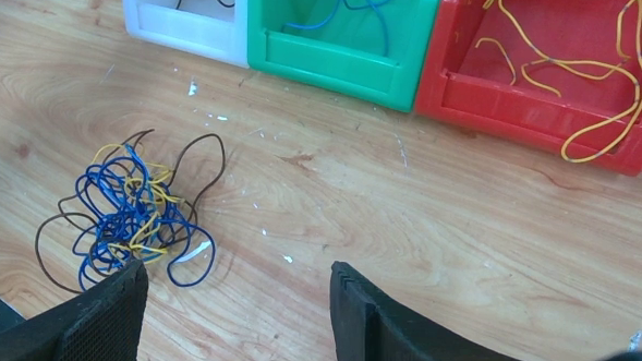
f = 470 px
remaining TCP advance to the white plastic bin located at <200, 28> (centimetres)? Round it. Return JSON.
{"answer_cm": 24}
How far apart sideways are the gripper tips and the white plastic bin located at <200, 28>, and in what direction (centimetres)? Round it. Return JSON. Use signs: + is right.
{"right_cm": -4}
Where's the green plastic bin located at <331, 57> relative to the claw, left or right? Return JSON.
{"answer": "right"}
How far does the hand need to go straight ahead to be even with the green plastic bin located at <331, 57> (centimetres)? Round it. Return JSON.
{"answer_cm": 19}
